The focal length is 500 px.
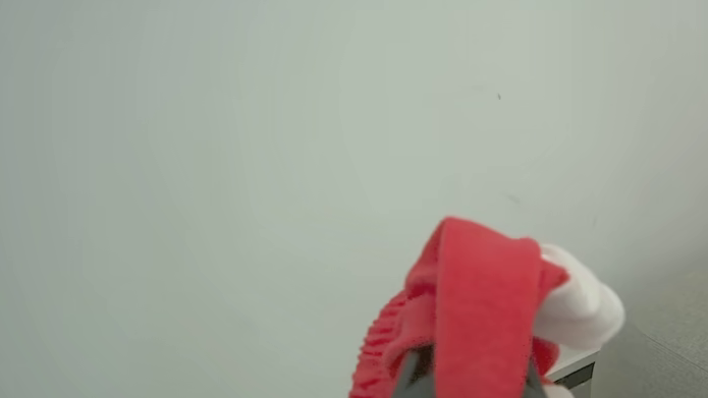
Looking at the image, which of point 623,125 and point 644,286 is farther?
point 644,286

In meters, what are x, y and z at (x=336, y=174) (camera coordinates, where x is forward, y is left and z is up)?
(0.669, 0.019, 0.031)

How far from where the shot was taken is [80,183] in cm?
60.2

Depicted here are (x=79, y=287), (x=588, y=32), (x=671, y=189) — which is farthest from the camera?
(x=671, y=189)

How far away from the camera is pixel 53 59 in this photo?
0.570m

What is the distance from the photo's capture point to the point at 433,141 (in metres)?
0.692

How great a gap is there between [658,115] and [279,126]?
61.2 centimetres

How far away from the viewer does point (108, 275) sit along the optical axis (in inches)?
24.82

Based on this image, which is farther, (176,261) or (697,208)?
(697,208)

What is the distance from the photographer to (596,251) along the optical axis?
813 mm

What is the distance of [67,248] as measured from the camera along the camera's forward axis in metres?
0.613

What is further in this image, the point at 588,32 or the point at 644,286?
the point at 644,286

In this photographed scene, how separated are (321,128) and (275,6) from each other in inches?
5.54

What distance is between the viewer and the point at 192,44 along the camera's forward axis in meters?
0.597

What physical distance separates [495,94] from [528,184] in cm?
15.0

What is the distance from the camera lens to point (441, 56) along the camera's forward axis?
2.188ft

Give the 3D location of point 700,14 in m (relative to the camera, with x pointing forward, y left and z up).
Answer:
(0.746, -0.555, 0.306)

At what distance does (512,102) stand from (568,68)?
10.4 cm

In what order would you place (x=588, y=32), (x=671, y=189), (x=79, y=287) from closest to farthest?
1. (x=79, y=287)
2. (x=588, y=32)
3. (x=671, y=189)

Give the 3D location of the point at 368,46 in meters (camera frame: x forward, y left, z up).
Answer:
(0.642, -0.021, 0.185)

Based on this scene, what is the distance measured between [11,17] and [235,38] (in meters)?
0.202

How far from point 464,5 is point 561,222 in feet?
1.207

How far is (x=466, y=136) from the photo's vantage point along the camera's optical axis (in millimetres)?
702
